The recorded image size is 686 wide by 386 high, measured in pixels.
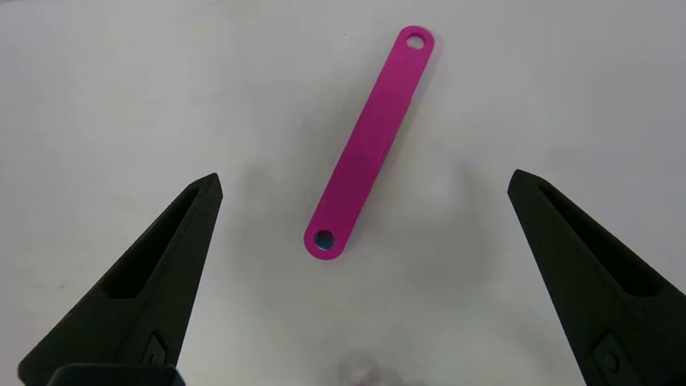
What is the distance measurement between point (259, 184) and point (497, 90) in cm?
13.8

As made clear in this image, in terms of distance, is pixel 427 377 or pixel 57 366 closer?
pixel 57 366

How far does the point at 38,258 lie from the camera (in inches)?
7.07

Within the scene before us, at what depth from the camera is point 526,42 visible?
213mm

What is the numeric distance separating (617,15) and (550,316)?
17.6cm

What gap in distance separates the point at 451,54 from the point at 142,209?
0.184m

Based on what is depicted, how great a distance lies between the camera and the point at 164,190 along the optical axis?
18.9 centimetres

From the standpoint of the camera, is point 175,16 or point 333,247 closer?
point 333,247

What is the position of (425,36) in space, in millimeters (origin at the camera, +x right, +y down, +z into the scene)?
(43, -80, 195)

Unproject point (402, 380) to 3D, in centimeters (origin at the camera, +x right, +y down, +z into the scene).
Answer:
(2.7, 8.6, 17.1)

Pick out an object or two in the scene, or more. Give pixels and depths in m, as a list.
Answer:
- magenta strip (370,140): 0.181 m

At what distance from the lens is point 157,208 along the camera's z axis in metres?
0.187

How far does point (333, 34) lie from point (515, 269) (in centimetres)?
15.8

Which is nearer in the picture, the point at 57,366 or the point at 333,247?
the point at 57,366

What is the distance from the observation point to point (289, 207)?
0.617ft

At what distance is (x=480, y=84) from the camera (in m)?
0.206

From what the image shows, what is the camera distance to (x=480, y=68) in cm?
20.8

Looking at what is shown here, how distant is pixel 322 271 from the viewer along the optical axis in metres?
0.181
